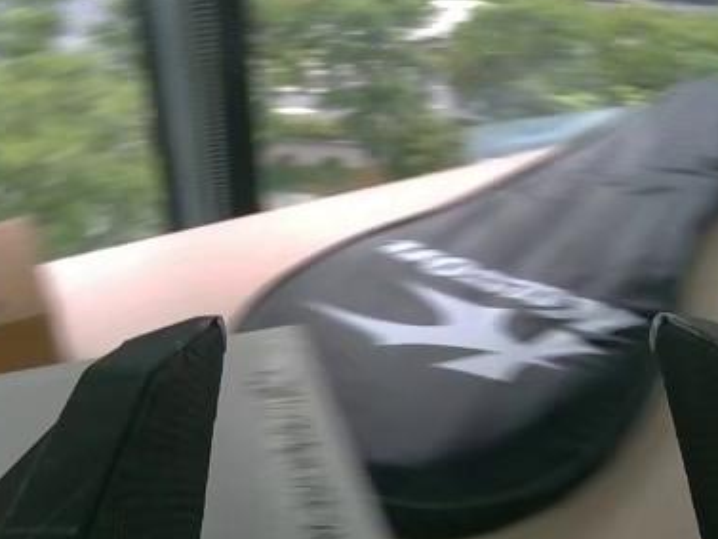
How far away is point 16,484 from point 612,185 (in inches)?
15.88

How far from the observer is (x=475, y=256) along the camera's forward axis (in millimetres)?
400

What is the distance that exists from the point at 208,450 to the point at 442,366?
246 mm

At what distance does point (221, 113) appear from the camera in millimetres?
828

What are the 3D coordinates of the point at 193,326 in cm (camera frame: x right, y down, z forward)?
(-2.1, 0.7, 9.6)

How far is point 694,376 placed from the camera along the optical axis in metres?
0.093

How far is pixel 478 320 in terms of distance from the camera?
359mm

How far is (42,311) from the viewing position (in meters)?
0.270

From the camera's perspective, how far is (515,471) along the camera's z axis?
289 mm

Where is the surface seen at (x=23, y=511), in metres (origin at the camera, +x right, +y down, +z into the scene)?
(-0.027, 0.020, 0.061)

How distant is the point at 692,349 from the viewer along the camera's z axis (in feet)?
0.307

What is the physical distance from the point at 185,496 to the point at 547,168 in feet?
1.284

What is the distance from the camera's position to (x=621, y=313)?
35.1cm

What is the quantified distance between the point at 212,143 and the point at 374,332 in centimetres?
52.7

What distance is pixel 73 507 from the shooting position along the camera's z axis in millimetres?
61

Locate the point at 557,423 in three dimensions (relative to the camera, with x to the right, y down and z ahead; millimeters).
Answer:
(81, 64, 307)

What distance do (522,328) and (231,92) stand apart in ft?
1.849

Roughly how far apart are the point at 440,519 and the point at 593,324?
0.407 feet
